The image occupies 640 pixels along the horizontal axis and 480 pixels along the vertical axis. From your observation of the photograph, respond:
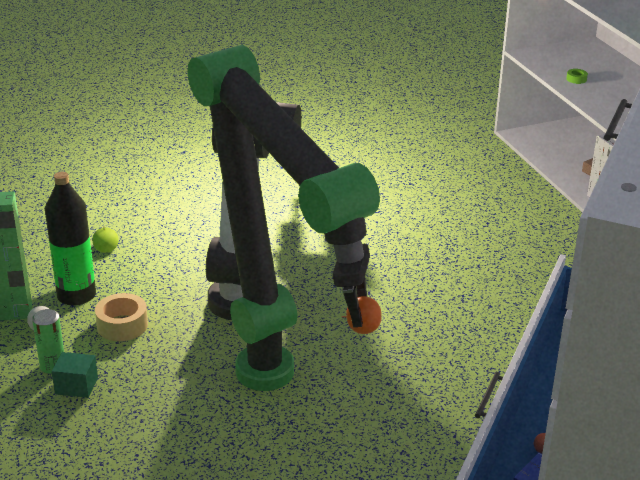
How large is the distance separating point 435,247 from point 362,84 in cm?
92.9

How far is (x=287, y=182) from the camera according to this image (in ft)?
9.926

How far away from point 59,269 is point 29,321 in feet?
0.449

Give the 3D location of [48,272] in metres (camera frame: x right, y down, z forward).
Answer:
(-0.635, 0.076, 2.663)

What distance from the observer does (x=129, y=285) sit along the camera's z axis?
8.604 ft

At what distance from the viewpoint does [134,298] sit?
2.499 metres

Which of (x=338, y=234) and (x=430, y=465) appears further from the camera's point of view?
(x=430, y=465)

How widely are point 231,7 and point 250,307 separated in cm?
208.0

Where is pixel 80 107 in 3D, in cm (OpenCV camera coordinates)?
(-71.1, -39.4, 338.3)

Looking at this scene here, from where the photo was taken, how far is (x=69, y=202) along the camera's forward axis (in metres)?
2.430

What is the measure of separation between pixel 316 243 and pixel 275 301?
54.9cm

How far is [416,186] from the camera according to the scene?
3.015 meters

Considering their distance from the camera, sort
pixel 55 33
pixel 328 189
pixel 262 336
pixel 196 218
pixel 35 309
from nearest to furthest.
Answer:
pixel 328 189 < pixel 262 336 < pixel 35 309 < pixel 196 218 < pixel 55 33

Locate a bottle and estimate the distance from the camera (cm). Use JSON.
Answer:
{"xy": [69, 243], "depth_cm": 246.6}

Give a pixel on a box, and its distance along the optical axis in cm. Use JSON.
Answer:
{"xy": [75, 374], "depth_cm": 226.3}

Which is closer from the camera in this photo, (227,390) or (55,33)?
(227,390)

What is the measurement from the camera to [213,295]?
99.74 inches

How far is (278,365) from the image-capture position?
232.8 cm

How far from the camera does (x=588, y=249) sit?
141.7 centimetres
